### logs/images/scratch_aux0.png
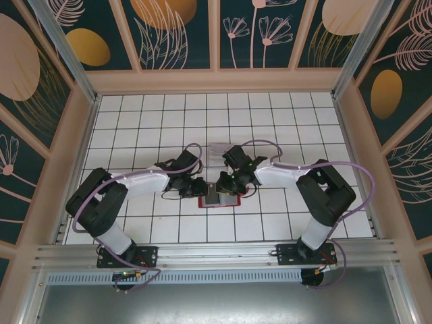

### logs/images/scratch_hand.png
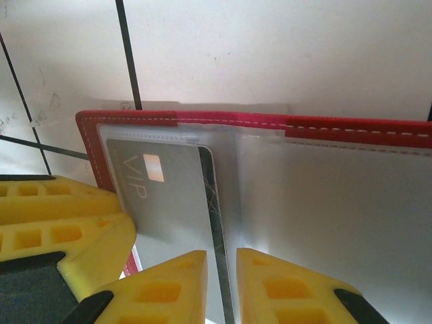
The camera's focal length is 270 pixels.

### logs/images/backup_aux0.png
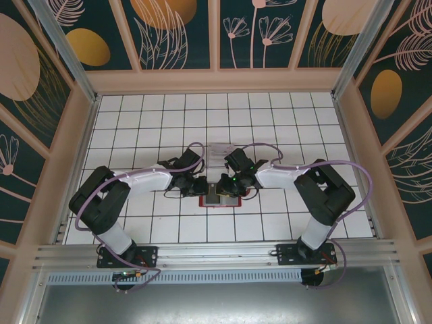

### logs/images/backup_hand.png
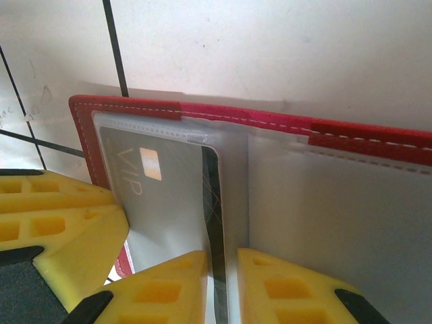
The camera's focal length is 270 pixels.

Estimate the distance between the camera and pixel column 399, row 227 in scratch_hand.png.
About 7.3 centimetres
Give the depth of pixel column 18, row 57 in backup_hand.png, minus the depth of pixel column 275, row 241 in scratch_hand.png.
4.3 centimetres
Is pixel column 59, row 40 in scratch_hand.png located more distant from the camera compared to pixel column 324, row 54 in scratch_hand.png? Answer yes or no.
Yes
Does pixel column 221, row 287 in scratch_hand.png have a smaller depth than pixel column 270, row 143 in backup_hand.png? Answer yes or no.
No
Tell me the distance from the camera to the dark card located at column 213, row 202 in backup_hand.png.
About 8.4 centimetres
